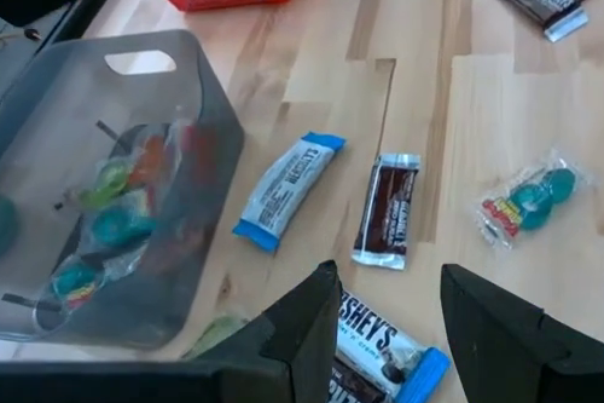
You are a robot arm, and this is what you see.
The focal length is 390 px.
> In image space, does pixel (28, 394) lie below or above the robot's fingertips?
below
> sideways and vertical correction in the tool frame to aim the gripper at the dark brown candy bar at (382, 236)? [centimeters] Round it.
right by 1 cm, down by 4 cm
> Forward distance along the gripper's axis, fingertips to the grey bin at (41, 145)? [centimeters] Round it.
20 cm
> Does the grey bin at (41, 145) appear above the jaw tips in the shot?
yes
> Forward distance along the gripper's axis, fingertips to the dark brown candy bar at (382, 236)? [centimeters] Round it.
12 cm
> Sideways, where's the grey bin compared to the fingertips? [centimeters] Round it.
left by 25 cm
